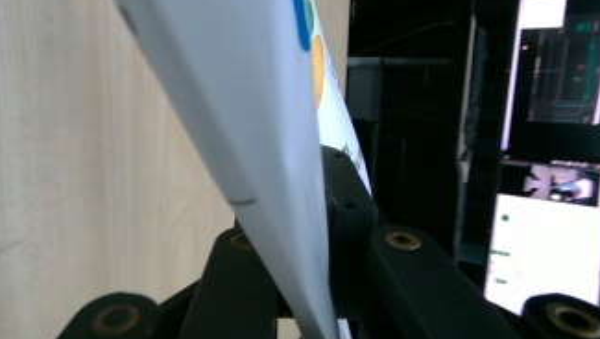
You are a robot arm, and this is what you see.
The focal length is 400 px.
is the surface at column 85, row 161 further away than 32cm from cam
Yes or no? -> No.
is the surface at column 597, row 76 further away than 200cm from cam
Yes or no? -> No.
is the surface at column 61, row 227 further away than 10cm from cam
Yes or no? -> Yes.
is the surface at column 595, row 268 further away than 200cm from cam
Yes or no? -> No.
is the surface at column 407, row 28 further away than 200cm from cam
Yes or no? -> No.
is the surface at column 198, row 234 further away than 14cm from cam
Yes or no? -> Yes.
